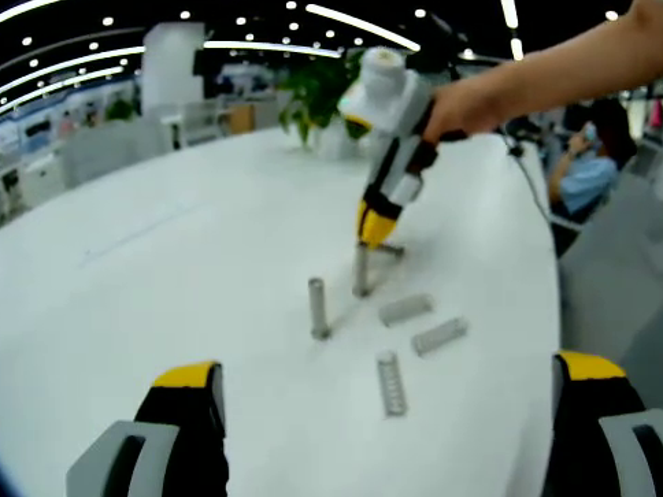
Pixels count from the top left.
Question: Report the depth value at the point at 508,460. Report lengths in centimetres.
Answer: 12.7 centimetres

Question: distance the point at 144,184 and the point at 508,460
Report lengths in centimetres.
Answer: 84.6 centimetres

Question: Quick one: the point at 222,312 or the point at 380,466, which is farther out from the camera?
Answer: the point at 222,312

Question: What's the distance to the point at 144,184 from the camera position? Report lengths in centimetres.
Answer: 63.7 centimetres

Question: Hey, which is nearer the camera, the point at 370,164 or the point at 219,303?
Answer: the point at 219,303

